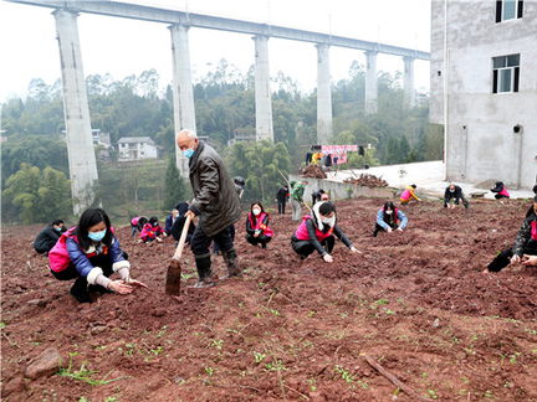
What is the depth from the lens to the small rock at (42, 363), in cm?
280.8
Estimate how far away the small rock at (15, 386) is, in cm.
265.4
